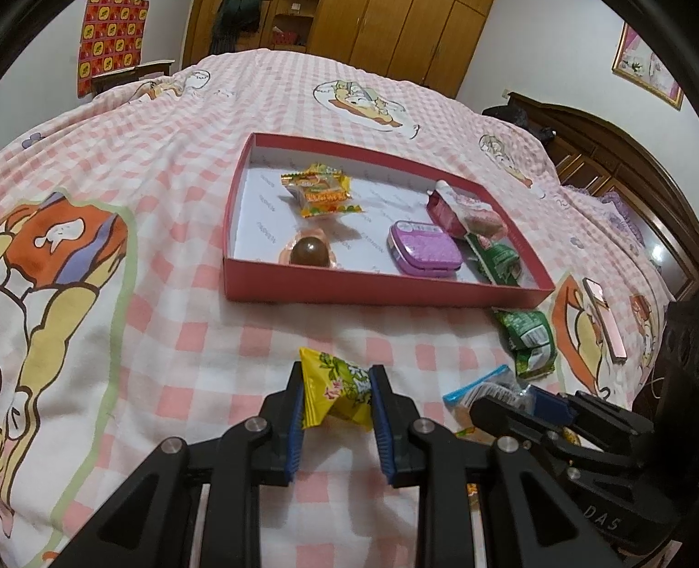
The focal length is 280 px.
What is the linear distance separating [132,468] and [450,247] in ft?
0.814

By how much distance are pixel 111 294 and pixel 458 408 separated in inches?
8.03

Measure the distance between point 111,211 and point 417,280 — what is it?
22.4 centimetres

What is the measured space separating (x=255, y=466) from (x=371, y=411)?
0.055 metres

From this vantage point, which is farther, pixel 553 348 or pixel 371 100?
pixel 371 100

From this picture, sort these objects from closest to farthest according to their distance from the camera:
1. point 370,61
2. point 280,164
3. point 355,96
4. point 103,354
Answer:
point 103,354
point 280,164
point 355,96
point 370,61

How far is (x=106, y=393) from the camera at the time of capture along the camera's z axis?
0.086 m

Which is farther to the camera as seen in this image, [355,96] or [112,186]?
[355,96]

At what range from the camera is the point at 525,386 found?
5.46 inches

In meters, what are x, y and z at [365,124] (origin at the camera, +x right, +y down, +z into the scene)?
(0.038, -0.336, 0.521)

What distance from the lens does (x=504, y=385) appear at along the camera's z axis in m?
0.138

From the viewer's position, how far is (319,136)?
0.372m

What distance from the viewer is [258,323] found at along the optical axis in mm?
143

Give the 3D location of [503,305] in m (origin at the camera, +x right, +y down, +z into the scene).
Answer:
(0.130, 0.016, 0.209)

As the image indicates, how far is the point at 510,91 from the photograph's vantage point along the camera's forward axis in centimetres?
164.9

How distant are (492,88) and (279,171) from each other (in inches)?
107.41

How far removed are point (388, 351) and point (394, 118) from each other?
0.694 m

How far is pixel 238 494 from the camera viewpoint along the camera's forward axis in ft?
0.156

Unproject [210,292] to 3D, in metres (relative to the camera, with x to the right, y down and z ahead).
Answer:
(-0.078, 0.004, 0.143)

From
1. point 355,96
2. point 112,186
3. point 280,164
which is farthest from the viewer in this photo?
point 355,96

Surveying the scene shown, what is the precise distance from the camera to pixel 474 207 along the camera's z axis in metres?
0.258

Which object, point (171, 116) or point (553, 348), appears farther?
point (171, 116)

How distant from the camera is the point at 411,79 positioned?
7.421 ft
